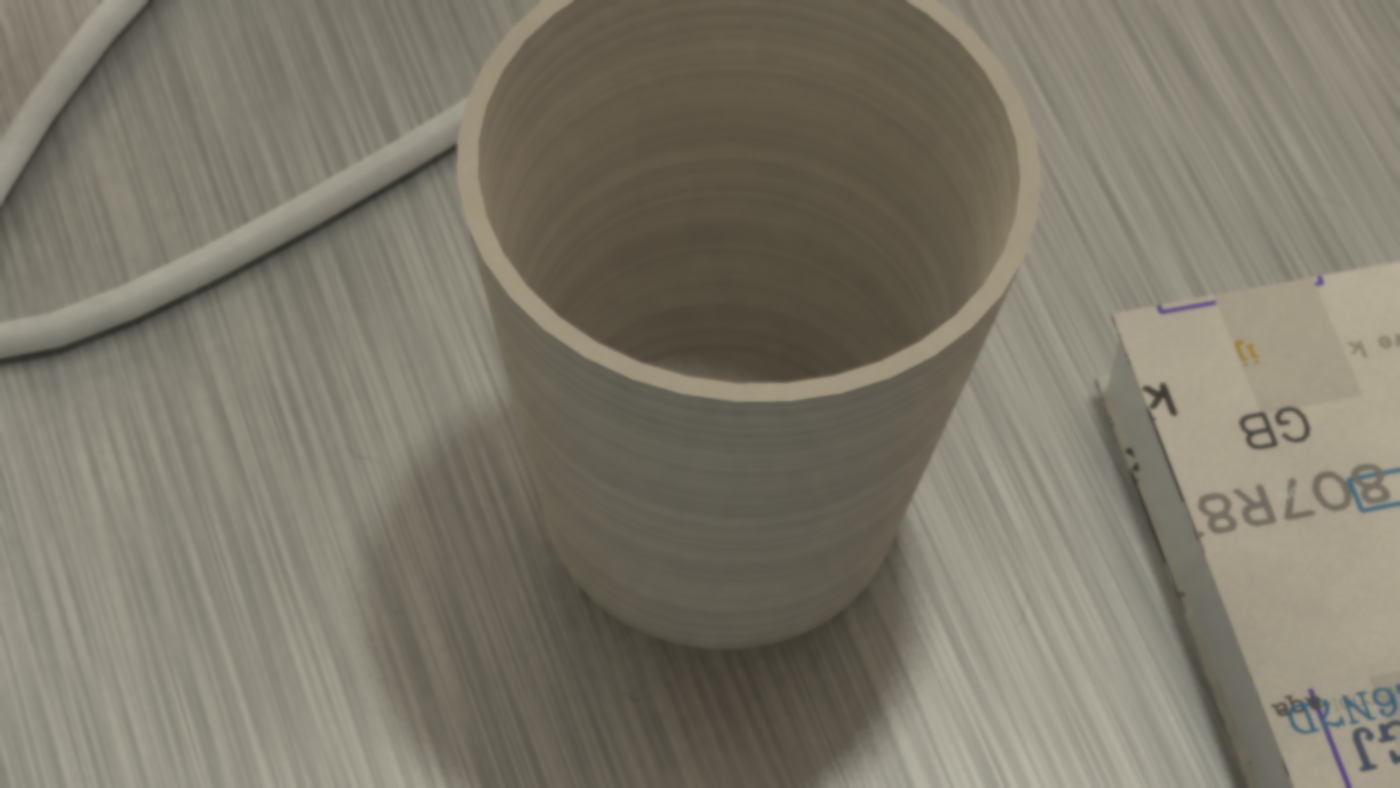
Looking through the camera, point (1306, 753) is about 502 mm away.
Along the camera's viewing axis, point (1387, 692) is 509 mm out.
The depth of point (1239, 370) is 542 mm.
Going straight from point (797, 383) to point (1306, 753) covers 109 mm.
